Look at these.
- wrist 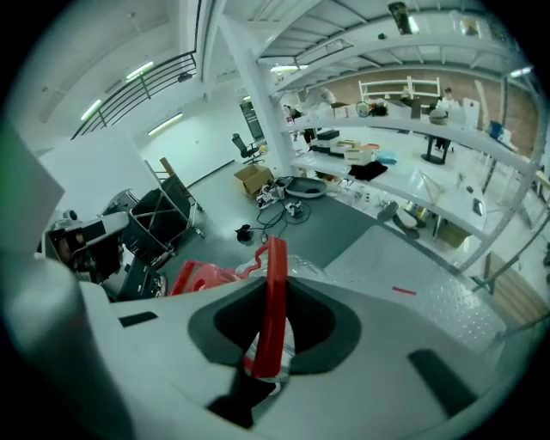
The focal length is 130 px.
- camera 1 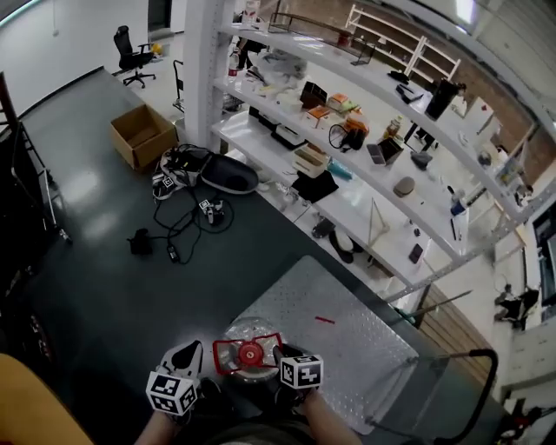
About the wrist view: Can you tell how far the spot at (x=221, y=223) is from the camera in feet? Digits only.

5.4

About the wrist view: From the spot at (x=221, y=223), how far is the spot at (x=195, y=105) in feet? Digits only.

14.8

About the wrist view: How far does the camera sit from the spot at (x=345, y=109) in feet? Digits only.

2.2

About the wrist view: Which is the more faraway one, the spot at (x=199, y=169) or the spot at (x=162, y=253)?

spot at (x=199, y=169)

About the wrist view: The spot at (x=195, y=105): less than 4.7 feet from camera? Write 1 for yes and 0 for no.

0

